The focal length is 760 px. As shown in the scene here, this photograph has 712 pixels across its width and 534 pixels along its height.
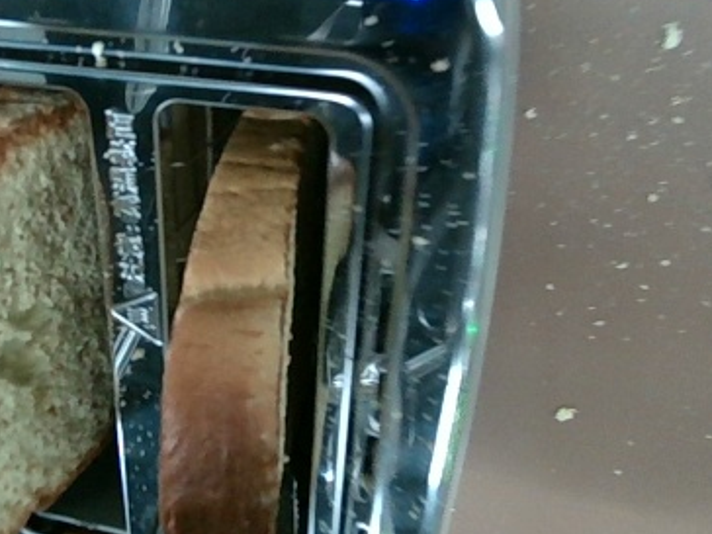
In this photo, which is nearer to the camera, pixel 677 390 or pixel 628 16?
pixel 628 16

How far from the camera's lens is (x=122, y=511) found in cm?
21.7

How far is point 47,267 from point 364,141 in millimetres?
85

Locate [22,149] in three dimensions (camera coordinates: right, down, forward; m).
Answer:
(-0.073, -0.026, 0.159)

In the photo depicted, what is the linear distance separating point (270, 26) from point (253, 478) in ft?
0.26

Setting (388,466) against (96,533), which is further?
(96,533)

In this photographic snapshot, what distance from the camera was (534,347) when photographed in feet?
1.23

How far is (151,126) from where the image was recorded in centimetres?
15.0

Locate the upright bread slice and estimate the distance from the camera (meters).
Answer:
[225,358], 0.126 meters

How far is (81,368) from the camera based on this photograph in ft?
0.66

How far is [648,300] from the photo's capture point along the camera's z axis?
1.162 ft

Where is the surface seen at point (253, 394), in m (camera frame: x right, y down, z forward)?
(-0.017, 0.021, 0.124)

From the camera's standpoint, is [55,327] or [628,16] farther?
[628,16]

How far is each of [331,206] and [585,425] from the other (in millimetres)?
281

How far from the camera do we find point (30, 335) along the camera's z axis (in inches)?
6.89

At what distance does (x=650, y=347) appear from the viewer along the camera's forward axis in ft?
1.20

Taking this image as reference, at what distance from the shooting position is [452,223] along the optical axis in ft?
0.49

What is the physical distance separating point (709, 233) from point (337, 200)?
23.7 centimetres
